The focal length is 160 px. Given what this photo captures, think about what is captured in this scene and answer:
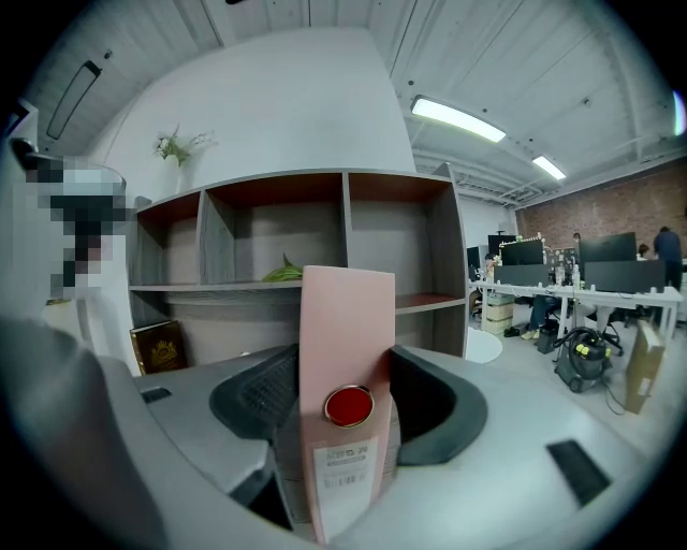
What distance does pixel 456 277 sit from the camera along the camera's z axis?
13.30 inches

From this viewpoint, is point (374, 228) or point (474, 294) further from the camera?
point (474, 294)

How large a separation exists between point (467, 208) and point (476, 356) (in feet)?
13.532

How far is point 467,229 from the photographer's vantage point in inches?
131.02

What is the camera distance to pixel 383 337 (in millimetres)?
88

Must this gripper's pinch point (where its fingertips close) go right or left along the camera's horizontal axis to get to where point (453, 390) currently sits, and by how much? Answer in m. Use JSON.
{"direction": "right", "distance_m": 0.043}

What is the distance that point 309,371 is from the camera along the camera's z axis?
7.9 cm

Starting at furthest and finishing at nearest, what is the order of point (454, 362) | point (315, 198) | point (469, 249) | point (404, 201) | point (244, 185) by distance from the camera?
point (469, 249) → point (404, 201) → point (315, 198) → point (244, 185) → point (454, 362)

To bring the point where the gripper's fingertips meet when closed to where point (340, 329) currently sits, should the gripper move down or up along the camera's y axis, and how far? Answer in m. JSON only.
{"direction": "up", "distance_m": 0.021}

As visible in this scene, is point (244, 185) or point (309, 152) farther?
point (309, 152)

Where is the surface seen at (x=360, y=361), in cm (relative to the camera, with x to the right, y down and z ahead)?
(0.7, 5.1, 8.4)

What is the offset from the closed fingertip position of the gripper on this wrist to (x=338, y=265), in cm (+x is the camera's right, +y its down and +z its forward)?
(-1.6, -6.5, 31.8)

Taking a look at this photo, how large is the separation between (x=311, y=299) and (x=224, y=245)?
40.5 centimetres

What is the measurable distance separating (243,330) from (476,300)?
3550mm

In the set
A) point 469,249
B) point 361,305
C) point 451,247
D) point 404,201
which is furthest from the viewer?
point 469,249

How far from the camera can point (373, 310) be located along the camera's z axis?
9.0 cm

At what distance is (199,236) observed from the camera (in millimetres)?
262

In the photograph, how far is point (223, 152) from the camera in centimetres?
40.1

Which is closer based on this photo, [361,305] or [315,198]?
[361,305]

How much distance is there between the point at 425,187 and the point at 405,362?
405mm

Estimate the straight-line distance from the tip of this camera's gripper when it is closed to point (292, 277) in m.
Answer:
0.253

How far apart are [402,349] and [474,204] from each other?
4.904 meters

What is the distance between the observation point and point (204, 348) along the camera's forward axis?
38.3 centimetres

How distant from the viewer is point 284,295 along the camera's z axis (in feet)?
1.313

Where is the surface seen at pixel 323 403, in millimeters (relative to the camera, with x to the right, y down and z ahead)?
(-13, 75, 76)

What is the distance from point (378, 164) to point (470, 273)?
2761mm

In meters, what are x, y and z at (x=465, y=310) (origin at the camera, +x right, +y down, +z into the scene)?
(0.265, 0.091, 0.312)
